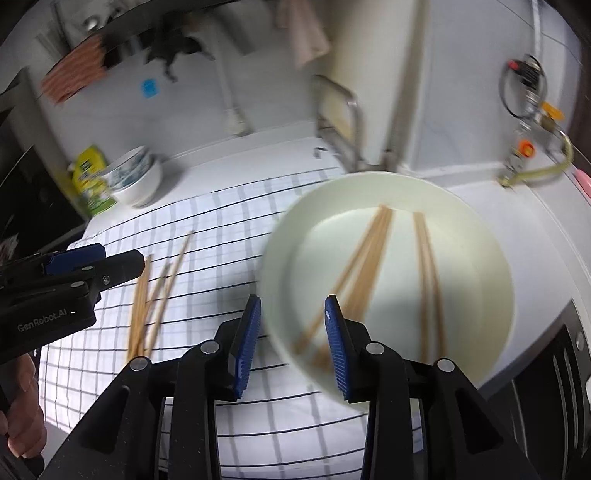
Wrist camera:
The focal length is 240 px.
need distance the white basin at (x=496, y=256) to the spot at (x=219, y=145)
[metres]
approx. 0.58 metres
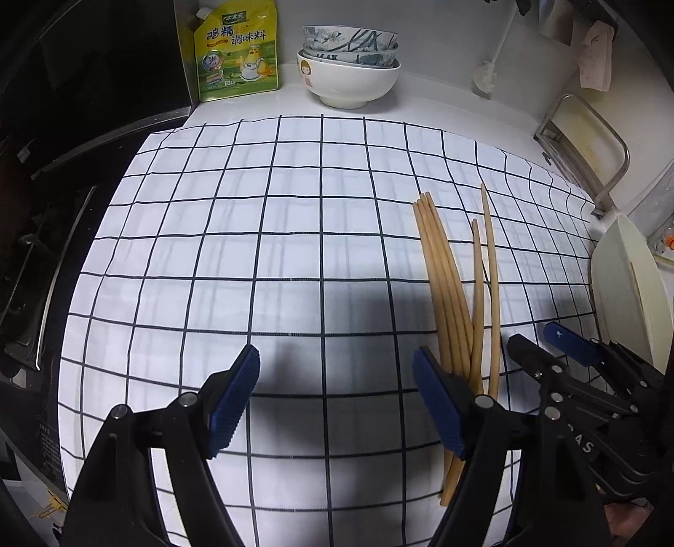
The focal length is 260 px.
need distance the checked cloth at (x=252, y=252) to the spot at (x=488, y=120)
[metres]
approx. 0.50 metres
